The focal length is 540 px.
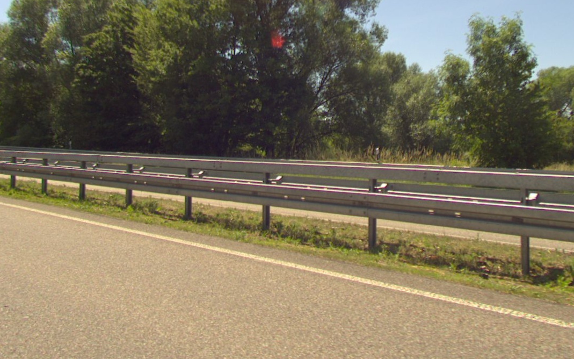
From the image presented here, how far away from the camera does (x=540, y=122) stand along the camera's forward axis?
800 inches

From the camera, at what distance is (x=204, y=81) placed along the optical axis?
3351 centimetres

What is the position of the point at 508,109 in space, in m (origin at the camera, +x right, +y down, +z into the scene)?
(8.95, -2.77, 21.42)

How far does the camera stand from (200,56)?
33.1m

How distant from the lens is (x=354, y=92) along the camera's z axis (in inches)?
1551

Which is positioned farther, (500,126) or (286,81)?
(286,81)

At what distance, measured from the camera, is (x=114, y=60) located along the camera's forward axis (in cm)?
4330

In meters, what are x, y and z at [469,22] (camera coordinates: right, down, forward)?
(7.05, -5.90, 20.21)

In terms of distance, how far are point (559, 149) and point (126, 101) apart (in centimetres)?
3136

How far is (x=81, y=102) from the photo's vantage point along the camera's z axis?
46.8 m

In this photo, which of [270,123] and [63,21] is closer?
[270,123]

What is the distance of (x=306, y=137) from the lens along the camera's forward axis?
37.6m

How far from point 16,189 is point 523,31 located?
59.6ft

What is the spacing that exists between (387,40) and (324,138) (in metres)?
9.83

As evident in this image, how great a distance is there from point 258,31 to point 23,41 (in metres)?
28.6

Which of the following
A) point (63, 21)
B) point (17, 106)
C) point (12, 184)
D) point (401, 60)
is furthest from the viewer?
point (401, 60)

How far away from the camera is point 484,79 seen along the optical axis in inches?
790

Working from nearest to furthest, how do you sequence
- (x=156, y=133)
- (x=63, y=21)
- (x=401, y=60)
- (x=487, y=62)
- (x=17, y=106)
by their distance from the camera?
(x=487, y=62), (x=156, y=133), (x=63, y=21), (x=17, y=106), (x=401, y=60)

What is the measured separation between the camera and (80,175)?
1188 centimetres

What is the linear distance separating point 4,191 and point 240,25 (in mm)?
20310

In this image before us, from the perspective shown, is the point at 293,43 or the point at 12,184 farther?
the point at 293,43

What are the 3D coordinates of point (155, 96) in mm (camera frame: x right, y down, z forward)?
(-8827, -5459, 35815)

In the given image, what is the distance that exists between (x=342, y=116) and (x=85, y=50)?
2408 cm
